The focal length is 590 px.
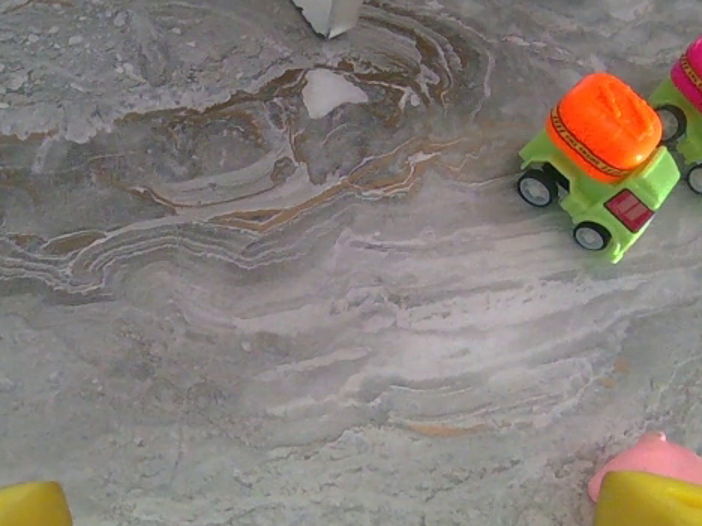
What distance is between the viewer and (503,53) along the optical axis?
8.63 inches

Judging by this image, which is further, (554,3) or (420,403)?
(554,3)

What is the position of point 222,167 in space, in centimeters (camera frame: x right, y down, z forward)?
(-4.0, -2.9, 18.1)

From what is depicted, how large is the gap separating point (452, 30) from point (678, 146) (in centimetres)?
9.0

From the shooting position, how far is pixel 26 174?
0.546 ft

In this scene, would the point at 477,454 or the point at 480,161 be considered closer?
the point at 477,454

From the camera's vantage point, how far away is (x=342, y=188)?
7.36 inches

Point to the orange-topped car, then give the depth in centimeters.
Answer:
(599,158), 17.4 centimeters

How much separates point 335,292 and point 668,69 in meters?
0.16

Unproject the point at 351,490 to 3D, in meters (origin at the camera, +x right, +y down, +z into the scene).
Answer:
(0.000, 0.062, 0.157)

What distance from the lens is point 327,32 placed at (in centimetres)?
19.7

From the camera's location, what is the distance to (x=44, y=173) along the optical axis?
0.17 metres

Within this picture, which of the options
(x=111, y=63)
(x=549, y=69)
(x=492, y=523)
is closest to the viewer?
(x=492, y=523)

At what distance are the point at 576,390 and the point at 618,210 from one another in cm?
5.6

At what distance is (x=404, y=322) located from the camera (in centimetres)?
17.6

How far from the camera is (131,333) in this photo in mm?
158

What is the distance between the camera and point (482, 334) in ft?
0.59

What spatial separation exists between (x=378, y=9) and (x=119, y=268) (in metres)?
0.13
